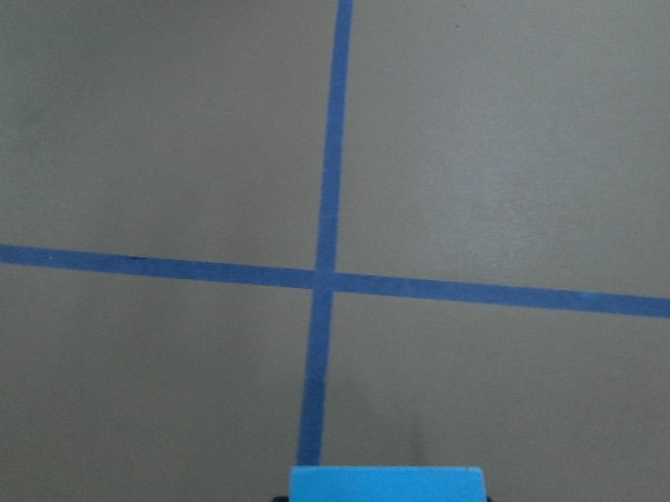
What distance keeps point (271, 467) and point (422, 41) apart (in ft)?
0.777

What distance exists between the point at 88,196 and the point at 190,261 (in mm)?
64

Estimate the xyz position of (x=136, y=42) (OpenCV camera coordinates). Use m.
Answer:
(-0.113, -0.119, 0.285)

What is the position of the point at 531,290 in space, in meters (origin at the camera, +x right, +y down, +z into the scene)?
(0.088, 0.018, 0.226)

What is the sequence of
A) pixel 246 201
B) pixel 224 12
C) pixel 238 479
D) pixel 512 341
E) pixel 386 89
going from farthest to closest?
pixel 224 12
pixel 386 89
pixel 246 201
pixel 512 341
pixel 238 479

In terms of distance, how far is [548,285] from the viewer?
227 mm

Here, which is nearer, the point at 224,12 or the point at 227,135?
the point at 227,135

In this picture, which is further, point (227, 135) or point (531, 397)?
point (227, 135)

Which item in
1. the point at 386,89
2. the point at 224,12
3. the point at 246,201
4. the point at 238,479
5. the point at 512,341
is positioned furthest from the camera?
the point at 224,12

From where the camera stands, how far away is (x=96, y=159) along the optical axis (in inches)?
10.07

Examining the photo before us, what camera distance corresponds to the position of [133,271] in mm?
233

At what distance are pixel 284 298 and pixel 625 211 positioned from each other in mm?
170

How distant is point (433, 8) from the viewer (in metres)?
0.299

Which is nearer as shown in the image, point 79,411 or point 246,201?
point 79,411

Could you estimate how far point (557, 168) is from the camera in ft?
0.827

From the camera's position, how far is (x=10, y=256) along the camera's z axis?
23.4 centimetres

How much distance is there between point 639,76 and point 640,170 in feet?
0.211

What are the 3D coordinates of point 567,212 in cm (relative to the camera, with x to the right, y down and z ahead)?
(11.2, -1.9, 24.2)

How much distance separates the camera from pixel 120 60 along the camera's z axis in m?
0.281

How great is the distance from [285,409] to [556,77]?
0.227 m

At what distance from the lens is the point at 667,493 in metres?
0.194

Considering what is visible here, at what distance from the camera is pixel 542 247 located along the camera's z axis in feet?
0.769

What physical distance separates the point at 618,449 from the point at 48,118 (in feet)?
1.032
